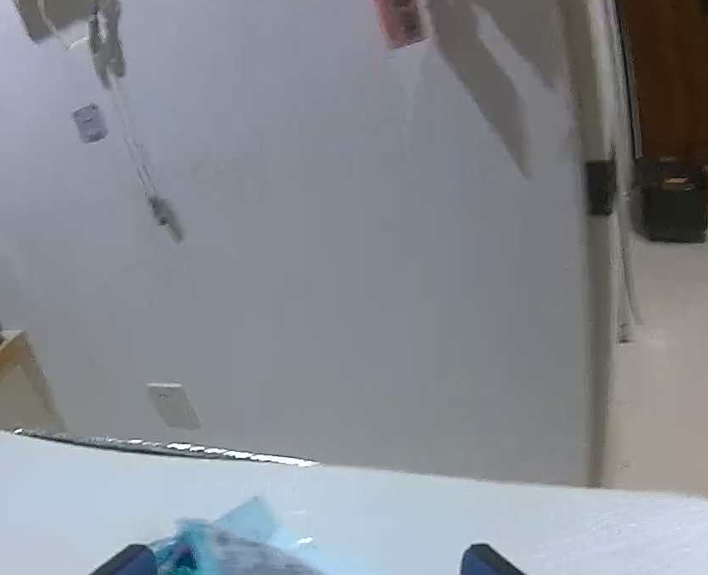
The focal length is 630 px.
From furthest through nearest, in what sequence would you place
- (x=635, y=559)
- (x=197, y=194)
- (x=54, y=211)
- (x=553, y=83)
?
(x=54, y=211) > (x=197, y=194) > (x=553, y=83) > (x=635, y=559)

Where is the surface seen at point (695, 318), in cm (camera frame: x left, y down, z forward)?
(-97.9, 5.1, 161.3)

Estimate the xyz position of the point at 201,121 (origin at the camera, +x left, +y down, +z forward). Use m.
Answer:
(0.206, -0.234, 0.833)

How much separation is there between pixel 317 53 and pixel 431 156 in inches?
7.36

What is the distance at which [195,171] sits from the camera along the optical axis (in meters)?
0.877

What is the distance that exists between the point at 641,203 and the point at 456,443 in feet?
4.940

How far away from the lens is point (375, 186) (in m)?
0.802

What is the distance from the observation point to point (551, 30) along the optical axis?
633 mm

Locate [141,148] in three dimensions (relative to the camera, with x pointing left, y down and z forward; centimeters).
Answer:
(31.0, -21.5, 88.4)

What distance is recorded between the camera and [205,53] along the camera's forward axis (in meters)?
0.777

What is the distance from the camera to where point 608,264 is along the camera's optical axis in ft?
2.585

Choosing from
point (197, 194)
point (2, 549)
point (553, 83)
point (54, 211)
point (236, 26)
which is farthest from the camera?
point (54, 211)

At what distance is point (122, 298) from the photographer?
105.5 centimetres

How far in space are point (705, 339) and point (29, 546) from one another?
167.7 cm

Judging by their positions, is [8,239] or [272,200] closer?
[272,200]

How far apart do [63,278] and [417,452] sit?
712 mm

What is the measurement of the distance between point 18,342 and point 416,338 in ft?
2.859

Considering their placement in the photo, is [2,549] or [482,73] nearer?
[2,549]

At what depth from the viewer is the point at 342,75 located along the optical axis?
73.8 cm

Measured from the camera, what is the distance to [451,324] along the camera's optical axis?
865 millimetres

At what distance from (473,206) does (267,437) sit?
588 mm

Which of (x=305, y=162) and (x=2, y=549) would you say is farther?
(x=305, y=162)

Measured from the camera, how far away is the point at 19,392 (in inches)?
48.37
